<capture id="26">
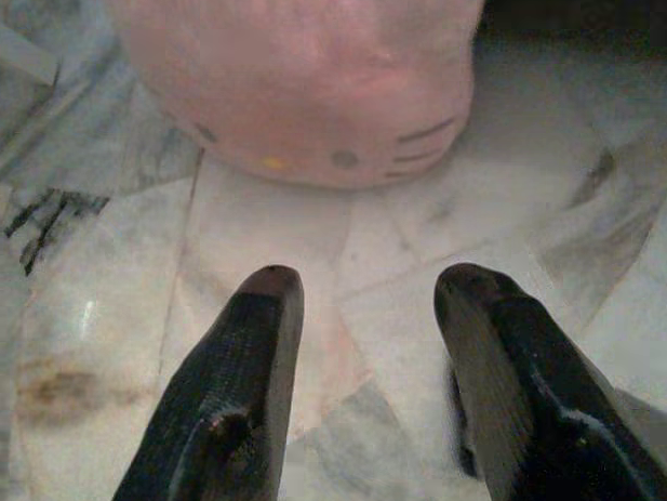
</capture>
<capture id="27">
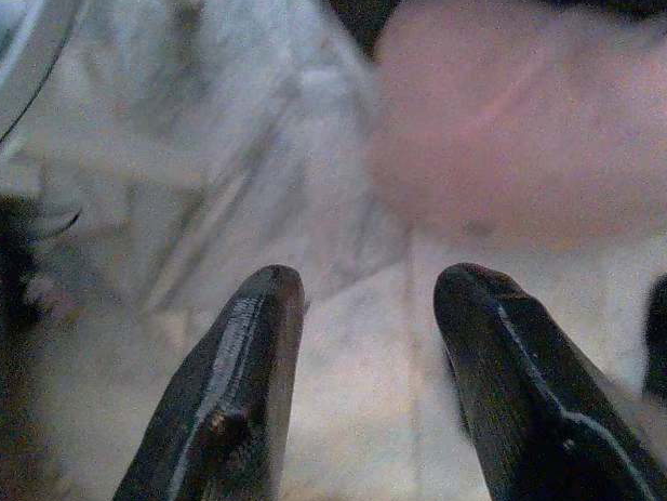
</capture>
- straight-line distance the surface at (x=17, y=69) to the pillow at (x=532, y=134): 35.3 cm
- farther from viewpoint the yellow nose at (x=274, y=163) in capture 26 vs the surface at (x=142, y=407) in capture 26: the surface at (x=142, y=407) in capture 26
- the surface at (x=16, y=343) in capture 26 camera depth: 72.9 cm
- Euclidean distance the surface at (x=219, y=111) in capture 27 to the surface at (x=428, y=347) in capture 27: 47.3 cm
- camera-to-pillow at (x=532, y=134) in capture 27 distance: 33.7 cm
